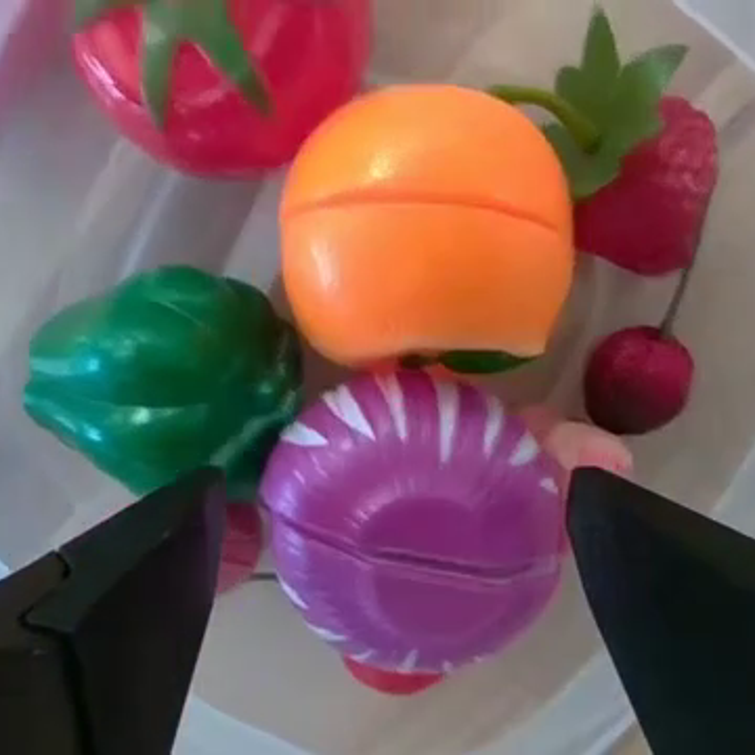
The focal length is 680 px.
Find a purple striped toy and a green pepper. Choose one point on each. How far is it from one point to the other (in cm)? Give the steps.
Purple striped toy: pixel (405, 514), depth: about 10.2 cm
Green pepper: pixel (160, 378), depth: about 11.7 cm
Offset in the image plane: about 4.6 cm
Depth offset = 11.7 - 10.2 = 1.5 cm
Distance = sqrt(offset in the image plane^2 + depth offset^2) = sqrt(4.6^2 + 1.5^2) = 4.8 cm
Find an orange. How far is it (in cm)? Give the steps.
Pixel: (430, 227)
Opposite edges: (280, 229), (572, 218)
Size in the image = sqrt((572 - 280)^2 + (229 - 218)^2) = 292 px
Real size: about 4.7 cm
Distance = focal length * real size / size in the image = 680 * 4.7 / 292 = 10.9 cm
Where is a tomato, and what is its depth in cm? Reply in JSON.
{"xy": [223, 84], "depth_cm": 11.0}
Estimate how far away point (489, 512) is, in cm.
10.3
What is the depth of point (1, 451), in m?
0.184
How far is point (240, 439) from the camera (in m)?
0.124
